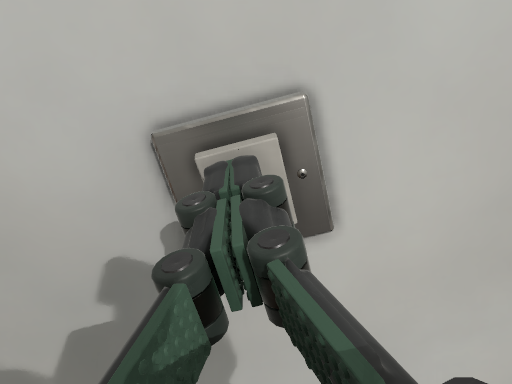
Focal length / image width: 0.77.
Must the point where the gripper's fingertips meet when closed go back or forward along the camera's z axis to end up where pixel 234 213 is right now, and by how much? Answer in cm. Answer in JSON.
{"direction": "back", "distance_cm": 3.8}

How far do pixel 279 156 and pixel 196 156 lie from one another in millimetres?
43

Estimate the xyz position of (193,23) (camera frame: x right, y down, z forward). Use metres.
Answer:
(-0.031, -0.083, 0.196)

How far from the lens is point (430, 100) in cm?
21.8

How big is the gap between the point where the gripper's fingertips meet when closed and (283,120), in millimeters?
61

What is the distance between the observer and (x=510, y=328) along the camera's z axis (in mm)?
291

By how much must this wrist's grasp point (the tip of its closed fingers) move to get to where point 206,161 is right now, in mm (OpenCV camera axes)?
(-17, -19, 35)

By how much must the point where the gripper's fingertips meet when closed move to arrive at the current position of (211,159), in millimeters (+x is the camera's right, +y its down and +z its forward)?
(-15, -20, 35)

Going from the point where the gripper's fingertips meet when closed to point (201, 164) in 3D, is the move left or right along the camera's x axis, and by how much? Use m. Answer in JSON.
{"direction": "left", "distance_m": 0.020}

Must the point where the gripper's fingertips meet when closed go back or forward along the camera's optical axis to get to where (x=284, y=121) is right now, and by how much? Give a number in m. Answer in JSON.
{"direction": "forward", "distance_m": 0.039}

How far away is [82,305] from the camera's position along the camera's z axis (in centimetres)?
26.2

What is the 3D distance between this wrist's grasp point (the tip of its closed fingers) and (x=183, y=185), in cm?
6.1

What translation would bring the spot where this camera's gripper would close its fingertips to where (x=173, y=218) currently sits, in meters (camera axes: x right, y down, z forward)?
(-0.041, 0.013, 0.069)

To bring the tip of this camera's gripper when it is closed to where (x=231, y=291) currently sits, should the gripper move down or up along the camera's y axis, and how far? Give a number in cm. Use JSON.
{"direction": "down", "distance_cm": 2.7}

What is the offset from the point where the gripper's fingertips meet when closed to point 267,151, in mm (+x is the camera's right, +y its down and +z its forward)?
(14, -24, 35)

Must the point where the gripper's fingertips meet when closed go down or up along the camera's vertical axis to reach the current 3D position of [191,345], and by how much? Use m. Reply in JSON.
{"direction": "down", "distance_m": 0.036}

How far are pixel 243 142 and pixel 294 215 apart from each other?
0.174 feet

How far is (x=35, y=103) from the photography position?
8.17 inches

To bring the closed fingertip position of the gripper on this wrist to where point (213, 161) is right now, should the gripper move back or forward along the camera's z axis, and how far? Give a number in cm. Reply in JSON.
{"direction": "forward", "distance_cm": 3.6}
